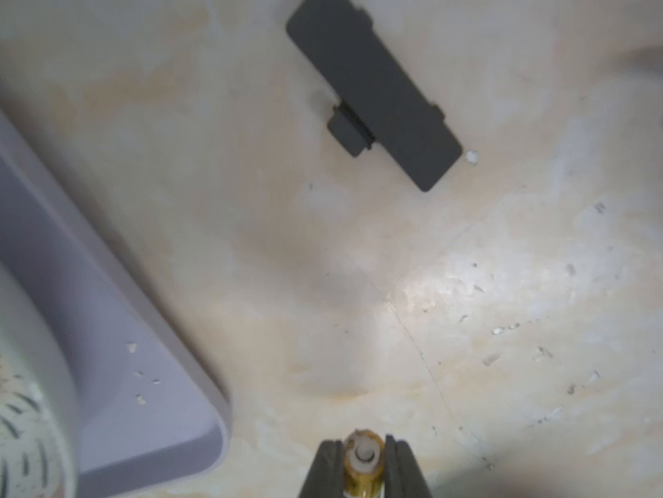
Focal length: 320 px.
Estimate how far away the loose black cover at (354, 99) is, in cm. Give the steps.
True span ≈ 2.2 cm
Opposite edges: (329, 118), (399, 65)
Apparent span = √((399 − 329)² + (118 − 65)²) = 88 px
Distance = focal length × true span ÷ apparent span = 320 × 2.2 ÷ 88 = 8.0 cm
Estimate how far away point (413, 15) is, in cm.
8.1
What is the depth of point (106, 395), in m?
0.14
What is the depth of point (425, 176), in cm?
9.5
